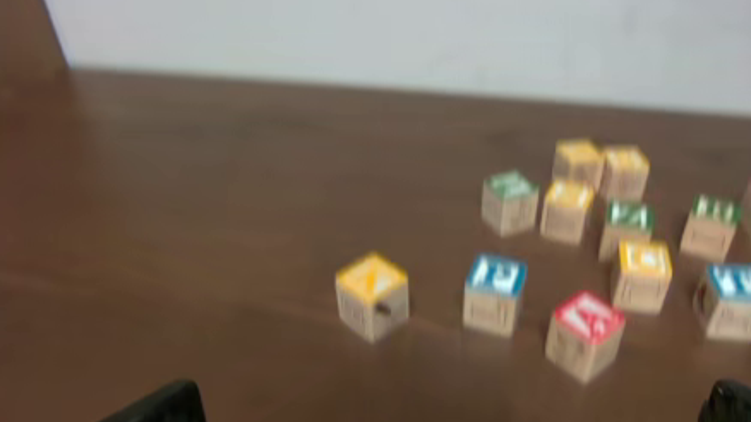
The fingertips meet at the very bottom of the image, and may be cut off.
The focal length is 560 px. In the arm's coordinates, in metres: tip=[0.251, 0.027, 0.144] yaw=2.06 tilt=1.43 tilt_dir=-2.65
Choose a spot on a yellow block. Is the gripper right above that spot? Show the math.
Yellow block: at (371, 277)
Spot straight below the gripper: below the image
Offset right in the image ≈ -0.040 m
Offset up in the image ≈ 0.179 m
Image right, in the arm's axes = (cos(yaw), sin(yaw)) = (cos(2.06), sin(2.06)) = (-0.470, 0.883)
Image up, in the arm's axes = (-sin(yaw), cos(yaw)) = (-0.883, -0.470)
Move = offset right * image right + offset up * image up = -0.040 * (-0.470, 0.883) + 0.179 * (-0.883, -0.470) = (-0.139, -0.119) m
Target = tip + move = (0.251, 0.027) + (-0.139, -0.119) = (0.112, -0.092) m
Length of the move = sqrt((-0.139)^2 + (-0.119)^2) = 0.183 m
Lined up (within 0.02 m)? 0.183 >= 0.02, so no
